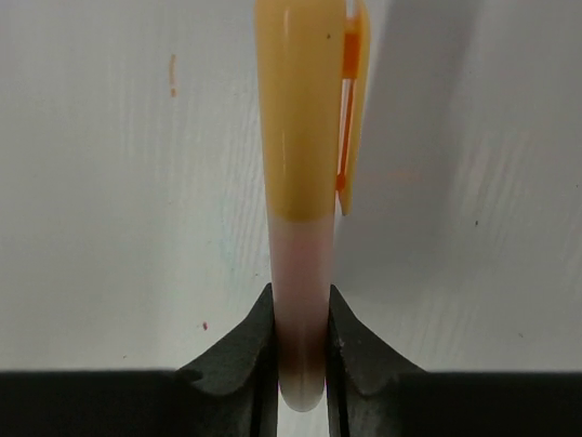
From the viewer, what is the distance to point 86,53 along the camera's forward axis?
150mm

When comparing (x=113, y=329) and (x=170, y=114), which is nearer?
(x=170, y=114)

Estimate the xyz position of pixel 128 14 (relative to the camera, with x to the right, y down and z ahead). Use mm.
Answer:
(-53, -67, 142)

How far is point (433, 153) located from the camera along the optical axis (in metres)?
0.129

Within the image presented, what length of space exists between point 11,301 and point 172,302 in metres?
0.088

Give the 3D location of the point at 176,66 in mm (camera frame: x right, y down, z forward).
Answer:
(-38, -50, 143)

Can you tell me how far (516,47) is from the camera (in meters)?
0.115

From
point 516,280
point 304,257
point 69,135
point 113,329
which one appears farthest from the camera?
point 113,329

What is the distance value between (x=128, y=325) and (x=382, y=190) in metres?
0.127

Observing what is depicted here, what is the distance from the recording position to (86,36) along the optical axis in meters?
0.148

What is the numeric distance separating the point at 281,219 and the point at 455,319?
93 millimetres

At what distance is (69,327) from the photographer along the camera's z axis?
19.8cm

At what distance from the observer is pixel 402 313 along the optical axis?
0.491ft

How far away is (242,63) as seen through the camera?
0.137 meters

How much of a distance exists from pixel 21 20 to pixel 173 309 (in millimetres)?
119

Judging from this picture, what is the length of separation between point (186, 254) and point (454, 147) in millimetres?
105

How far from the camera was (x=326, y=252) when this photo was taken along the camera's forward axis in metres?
0.092

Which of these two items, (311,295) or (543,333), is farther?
(543,333)

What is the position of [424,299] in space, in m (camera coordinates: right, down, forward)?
(0.047, 0.028, 0.146)

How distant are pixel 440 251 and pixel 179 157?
0.318 ft

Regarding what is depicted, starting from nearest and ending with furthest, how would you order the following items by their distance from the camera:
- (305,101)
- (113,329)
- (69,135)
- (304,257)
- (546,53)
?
1. (305,101)
2. (304,257)
3. (546,53)
4. (69,135)
5. (113,329)

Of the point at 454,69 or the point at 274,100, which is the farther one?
the point at 454,69

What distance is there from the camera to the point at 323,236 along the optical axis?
88 mm
